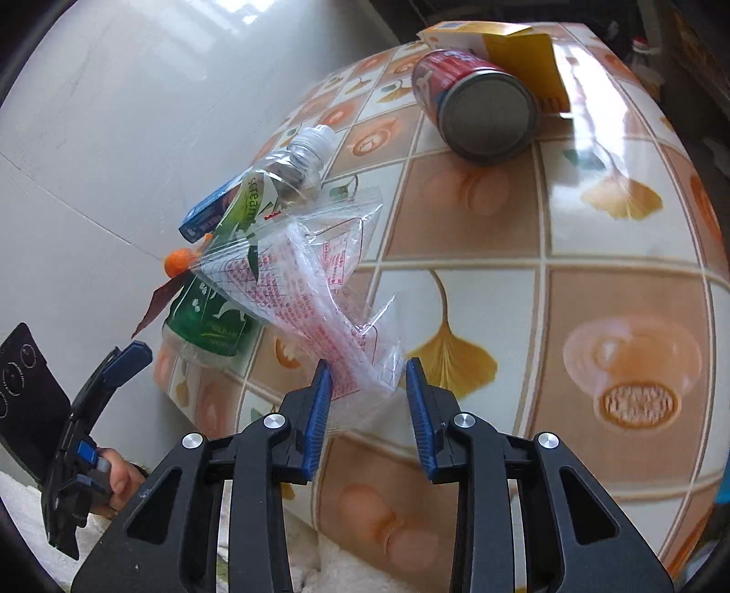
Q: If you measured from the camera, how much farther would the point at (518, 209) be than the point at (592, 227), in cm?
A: 2.8
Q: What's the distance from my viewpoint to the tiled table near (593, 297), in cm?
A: 9.3
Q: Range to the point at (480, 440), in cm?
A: 6.8
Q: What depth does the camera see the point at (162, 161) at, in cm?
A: 34.0
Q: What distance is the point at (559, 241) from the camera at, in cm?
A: 11.1
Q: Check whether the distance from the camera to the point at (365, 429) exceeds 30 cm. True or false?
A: False
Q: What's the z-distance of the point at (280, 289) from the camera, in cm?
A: 12.1
